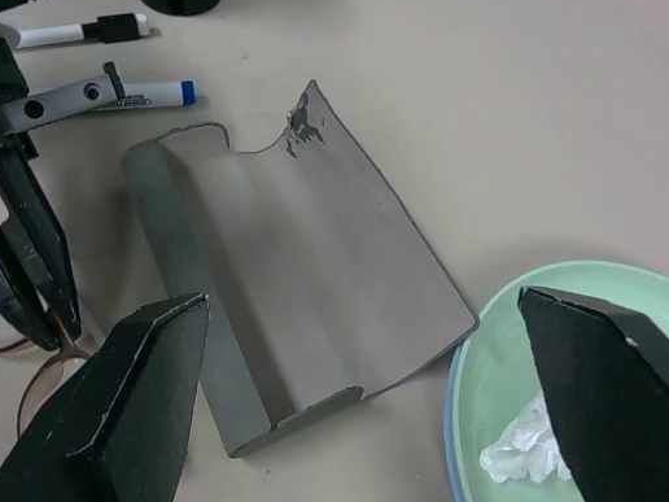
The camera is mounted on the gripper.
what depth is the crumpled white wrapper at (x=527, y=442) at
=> around 20.4cm
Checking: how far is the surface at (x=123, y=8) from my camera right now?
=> around 32.1cm
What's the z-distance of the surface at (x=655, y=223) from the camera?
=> around 32.1cm
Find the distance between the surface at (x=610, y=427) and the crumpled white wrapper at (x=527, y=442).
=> around 14.0cm
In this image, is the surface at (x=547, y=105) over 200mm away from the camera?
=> yes
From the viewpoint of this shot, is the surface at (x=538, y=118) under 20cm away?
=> no
